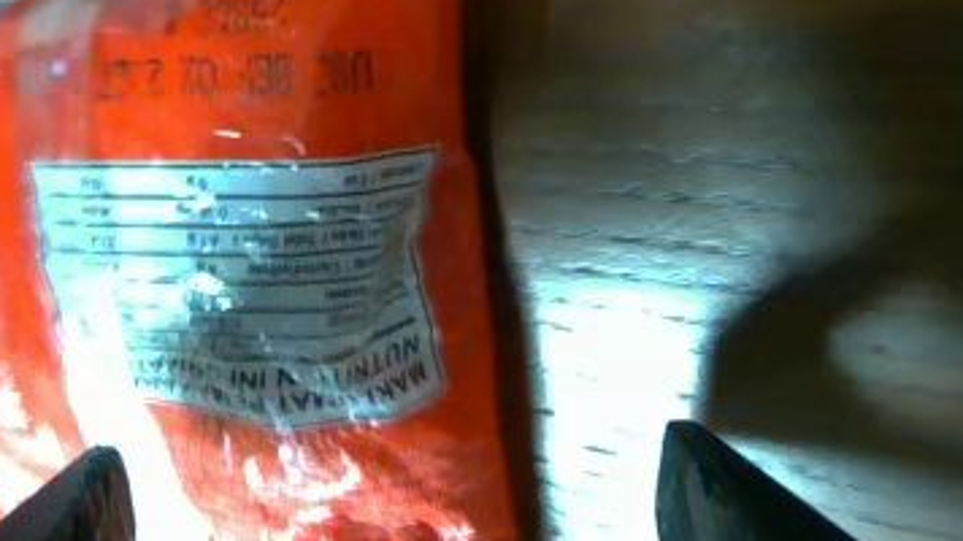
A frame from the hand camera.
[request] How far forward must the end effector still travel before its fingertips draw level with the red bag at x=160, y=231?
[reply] 9mm.
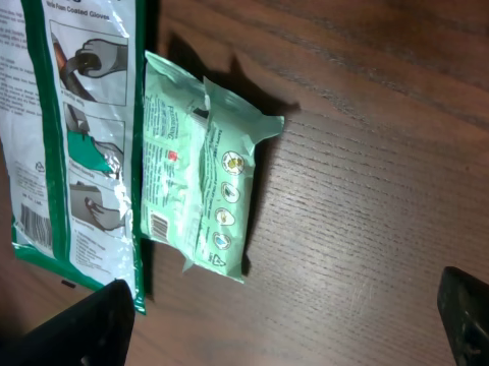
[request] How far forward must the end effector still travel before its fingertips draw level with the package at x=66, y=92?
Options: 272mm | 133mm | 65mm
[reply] 133mm
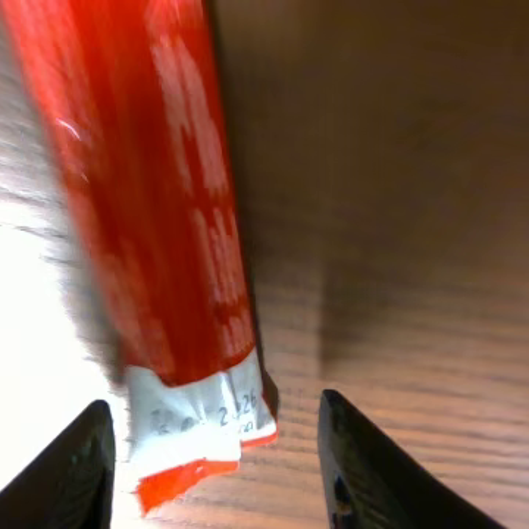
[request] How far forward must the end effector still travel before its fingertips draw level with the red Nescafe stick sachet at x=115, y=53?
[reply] 6mm.
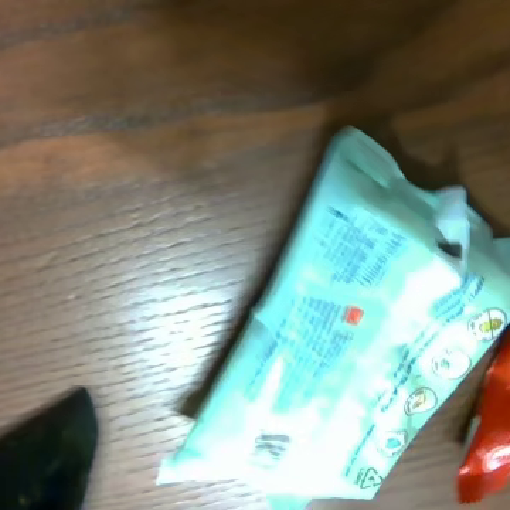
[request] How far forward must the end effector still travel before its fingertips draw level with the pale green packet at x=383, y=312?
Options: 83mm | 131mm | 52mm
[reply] 52mm
